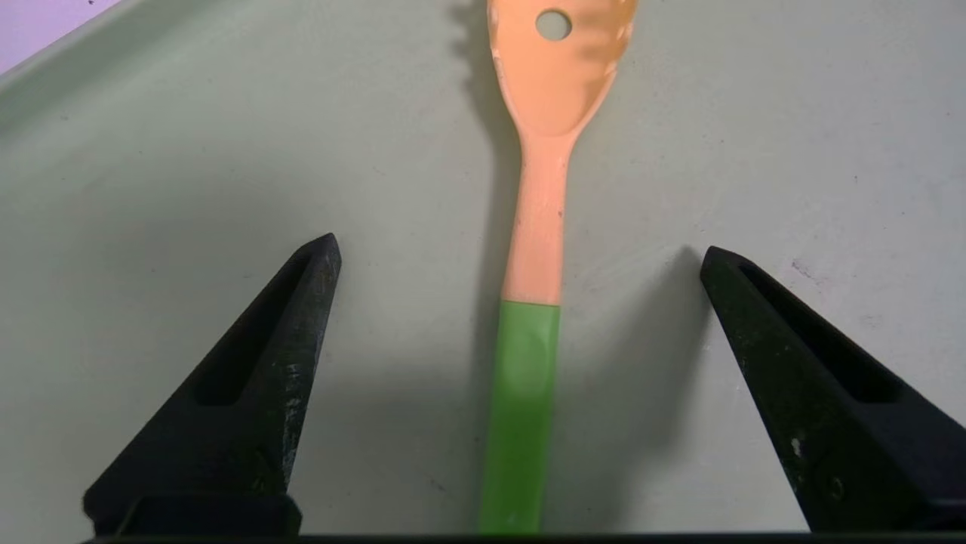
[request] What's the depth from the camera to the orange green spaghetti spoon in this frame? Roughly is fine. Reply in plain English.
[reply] The distance from the camera to the orange green spaghetti spoon is 12 centimeters.
